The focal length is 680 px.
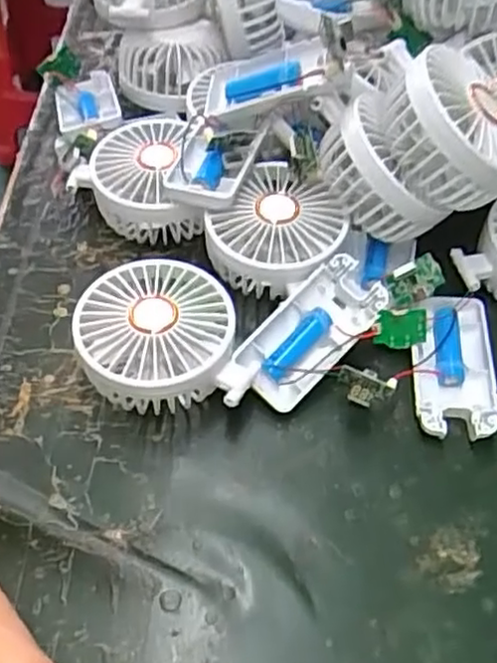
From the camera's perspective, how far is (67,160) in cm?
49.5

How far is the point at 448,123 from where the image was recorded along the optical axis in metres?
0.359

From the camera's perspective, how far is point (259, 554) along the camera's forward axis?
0.333m

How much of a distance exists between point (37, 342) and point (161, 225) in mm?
110

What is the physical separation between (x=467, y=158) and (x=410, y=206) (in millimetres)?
44

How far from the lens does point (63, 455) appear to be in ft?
1.189

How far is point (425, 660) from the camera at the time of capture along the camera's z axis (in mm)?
306

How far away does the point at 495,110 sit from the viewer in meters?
0.390

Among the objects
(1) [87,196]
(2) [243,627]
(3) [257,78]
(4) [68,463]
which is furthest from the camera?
(1) [87,196]

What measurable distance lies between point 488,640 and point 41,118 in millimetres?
485

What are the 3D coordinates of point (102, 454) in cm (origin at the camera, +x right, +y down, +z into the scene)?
(-8.0, 6.7, 36.3)

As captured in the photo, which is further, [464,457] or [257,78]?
[257,78]

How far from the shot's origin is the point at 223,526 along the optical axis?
13.43 inches

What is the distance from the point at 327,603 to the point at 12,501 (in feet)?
0.550

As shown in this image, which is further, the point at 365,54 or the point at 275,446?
the point at 365,54

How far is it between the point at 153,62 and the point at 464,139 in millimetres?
276

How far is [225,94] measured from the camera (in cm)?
45.2

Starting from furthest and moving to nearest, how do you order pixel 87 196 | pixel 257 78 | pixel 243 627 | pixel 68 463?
1. pixel 87 196
2. pixel 257 78
3. pixel 68 463
4. pixel 243 627

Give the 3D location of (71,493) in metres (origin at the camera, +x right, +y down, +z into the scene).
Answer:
(-0.094, 0.085, 0.349)

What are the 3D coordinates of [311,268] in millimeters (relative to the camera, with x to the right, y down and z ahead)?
(36, -35, 403)

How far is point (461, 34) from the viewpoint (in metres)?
0.464

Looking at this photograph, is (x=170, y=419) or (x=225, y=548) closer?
(x=225, y=548)

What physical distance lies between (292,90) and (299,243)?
0.090 metres
